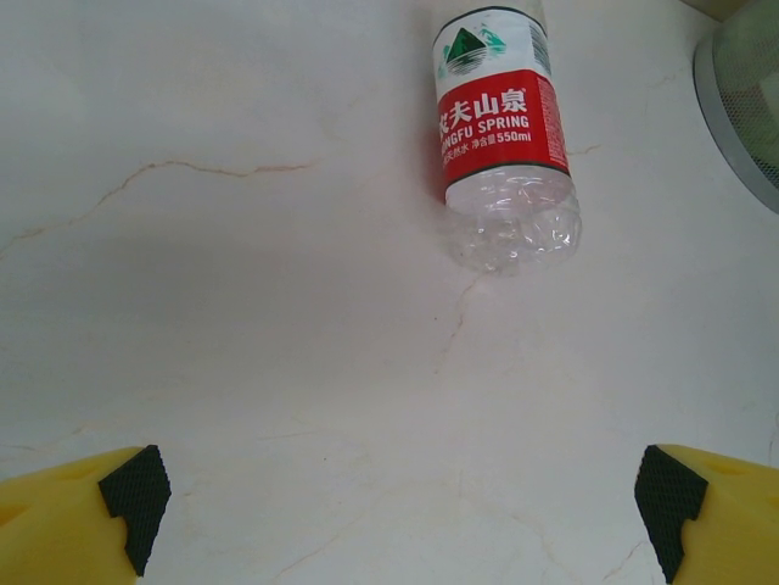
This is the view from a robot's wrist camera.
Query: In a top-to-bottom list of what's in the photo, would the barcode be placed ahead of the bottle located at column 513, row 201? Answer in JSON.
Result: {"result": "yes"}
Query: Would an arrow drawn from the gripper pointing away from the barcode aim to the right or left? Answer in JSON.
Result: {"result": "left"}
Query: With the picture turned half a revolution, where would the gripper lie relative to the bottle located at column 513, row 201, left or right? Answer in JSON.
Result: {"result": "right"}
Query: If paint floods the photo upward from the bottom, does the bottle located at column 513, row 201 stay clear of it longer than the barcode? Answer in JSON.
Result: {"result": "no"}
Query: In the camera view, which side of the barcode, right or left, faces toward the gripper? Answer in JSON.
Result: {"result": "left"}
